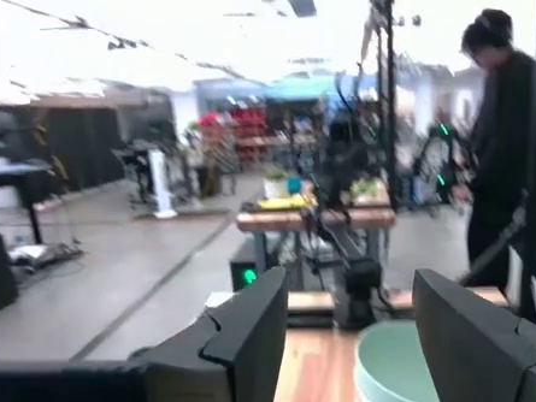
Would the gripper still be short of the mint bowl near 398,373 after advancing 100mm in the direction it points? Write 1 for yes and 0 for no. 1
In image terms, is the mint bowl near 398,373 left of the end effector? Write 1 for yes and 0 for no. 0
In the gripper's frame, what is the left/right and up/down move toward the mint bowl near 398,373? right by 80mm and down by 275mm
